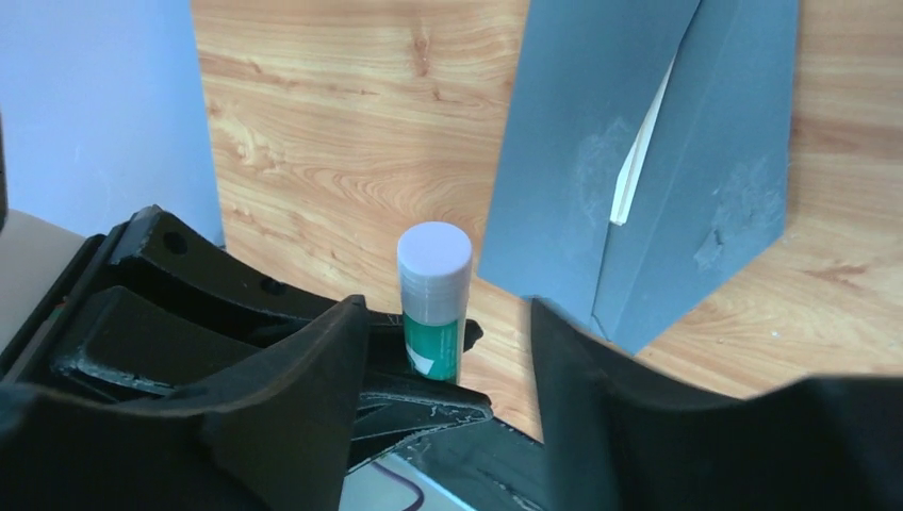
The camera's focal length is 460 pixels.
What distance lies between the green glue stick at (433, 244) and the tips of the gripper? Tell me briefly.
The fingertips are 3.2cm from the green glue stick.
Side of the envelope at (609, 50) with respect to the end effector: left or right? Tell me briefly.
Easy: right.
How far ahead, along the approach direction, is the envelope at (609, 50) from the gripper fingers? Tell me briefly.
16.7cm in the pointing direction.
